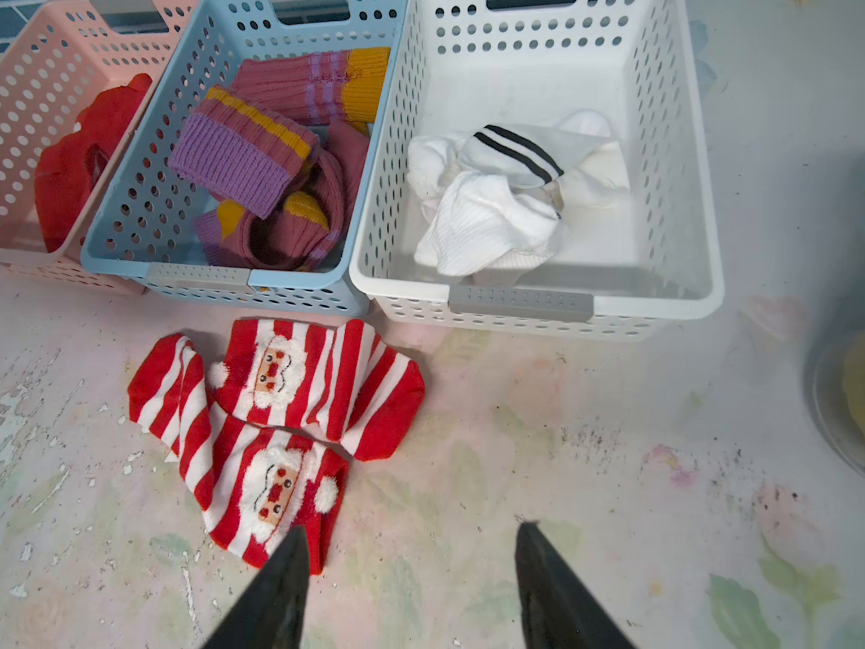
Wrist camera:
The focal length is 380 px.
As seen from the wrist camera, should the blue basket near [143, 244] be pushed left or right so that it lines up with the gripper? Answer: right
I'm trying to figure out the layout here. Is the white basket near [515, 65] on the left or the right of the blue basket near [143, 244] in the photo? Answer: right
Answer down or up: on screen, which way is the blue basket near [143, 244] from the white basket near [515, 65]? Answer: down
Does forward motion of 20 inches put the gripper's fingertips on the far side of the point level with the white basket near [515, 65]? (yes/no) Answer: Yes
